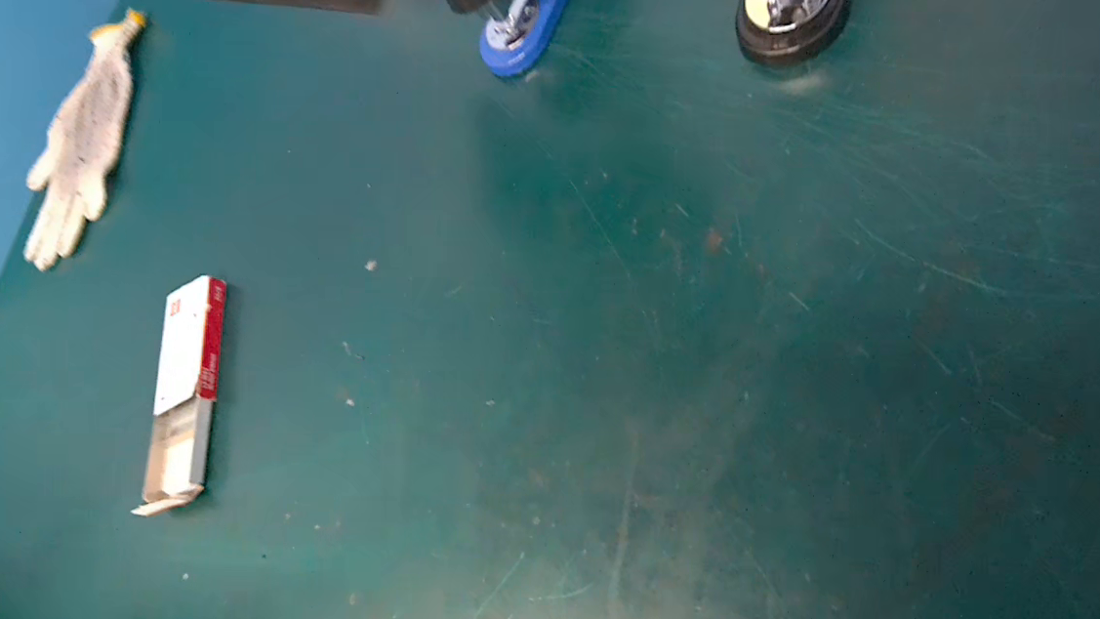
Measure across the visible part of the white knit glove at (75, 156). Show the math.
True span ≈ 22.2 cm
Edge pixels: (46, 268), (110, 24)
Span in pixels = √((110 - 46)² + (268 - 24)²) = 252 px
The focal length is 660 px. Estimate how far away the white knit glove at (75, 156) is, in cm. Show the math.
Distance = focal length × true span / span in pixels = 660 × 22.2 / 252 = 58.1 cm
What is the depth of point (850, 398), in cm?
18.5
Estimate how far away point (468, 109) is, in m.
0.313
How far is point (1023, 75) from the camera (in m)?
0.185
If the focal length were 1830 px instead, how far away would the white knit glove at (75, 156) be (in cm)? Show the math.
Distance = focal length × true span / span in pixels = 1830 × 22.2 / 252 = 161.2 cm
